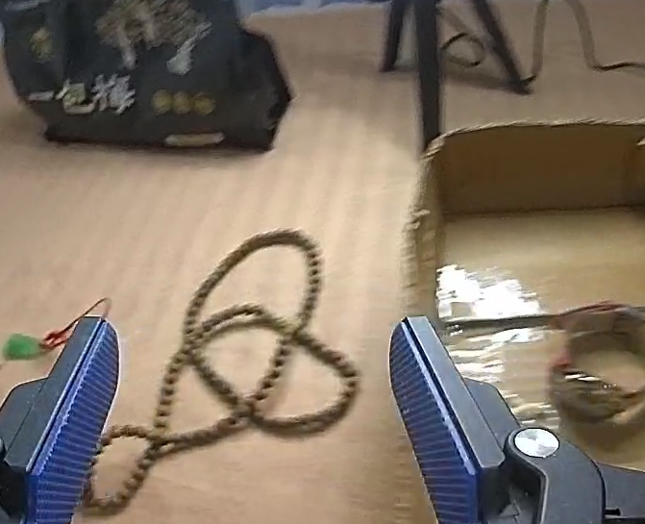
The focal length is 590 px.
Which object has the greater depth, the surface at (31, 132) or the surface at (452, 215)?
[A] the surface at (31, 132) [B] the surface at (452, 215)
A
Compute the depth of the surface at (170, 59) in camera coordinates.
[A] 674 mm [B] 398 mm [C] 1141 mm [D] 235 mm
B
What distance separates the surface at (206, 516) from the camera?
[A] 388 mm [B] 263 mm
B
Depth-wise, how much farther is the surface at (9, 174) than the surface at (392, 226)?
[A] 103 mm [B] 47 mm
A
If you measured straight from the surface at (170, 59) to the surface at (31, 132) with a ruler, what would you get?
[A] 356 mm [B] 203 mm [C] 622 mm [D] 116 mm
B
what's the real distance the surface at (206, 516) to the surface at (9, 174)
[A] 361 mm [B] 768 mm
A
Give the depth of the surface at (360, 230) relative to the camera.
[A] 183 mm [B] 368 mm
B
